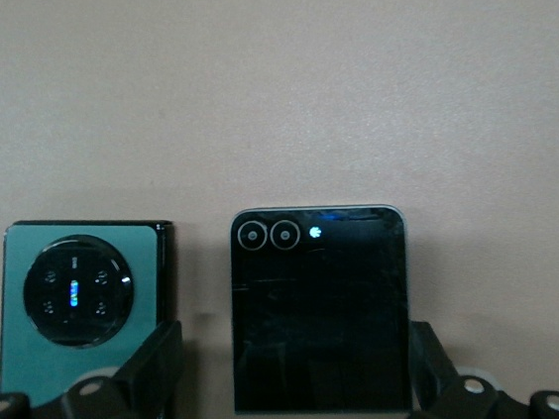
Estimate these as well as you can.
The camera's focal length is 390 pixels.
Need to know: does aligning with the phone at (320, 275) require a leftward move of the jaws? Answer yes or no.
Answer:
no
